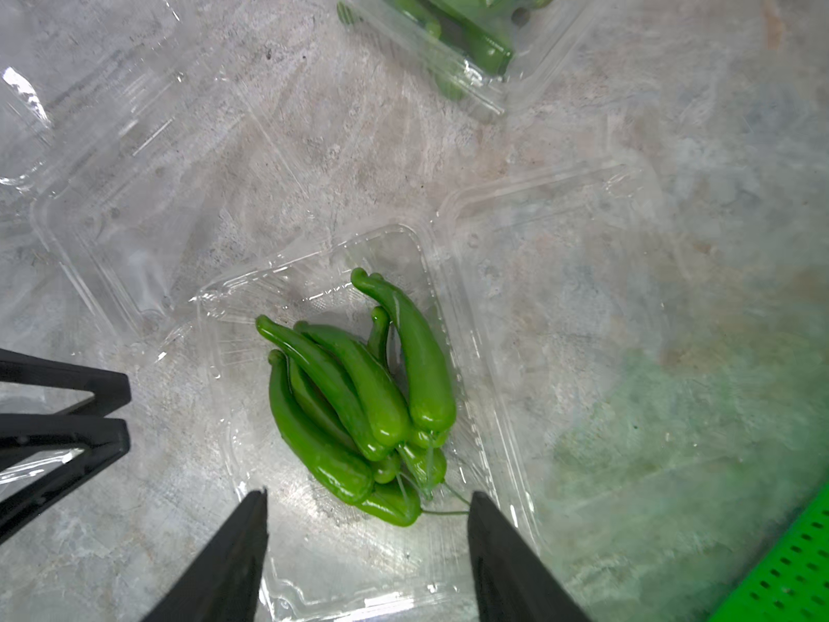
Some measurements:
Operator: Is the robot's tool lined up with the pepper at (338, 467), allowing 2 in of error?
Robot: No
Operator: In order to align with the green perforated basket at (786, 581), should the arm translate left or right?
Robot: Right
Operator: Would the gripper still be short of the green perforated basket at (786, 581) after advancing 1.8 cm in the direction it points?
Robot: Yes
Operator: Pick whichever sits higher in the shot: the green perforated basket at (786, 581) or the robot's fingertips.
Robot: The robot's fingertips
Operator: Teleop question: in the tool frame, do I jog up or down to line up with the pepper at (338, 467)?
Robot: Down
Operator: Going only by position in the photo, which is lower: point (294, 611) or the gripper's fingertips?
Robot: Point (294, 611)
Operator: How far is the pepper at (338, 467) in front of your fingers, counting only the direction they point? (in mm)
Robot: 70 mm
